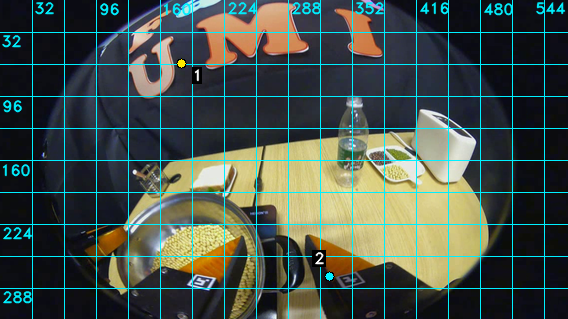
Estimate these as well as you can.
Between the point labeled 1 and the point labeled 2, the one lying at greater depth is the point labeled 1.
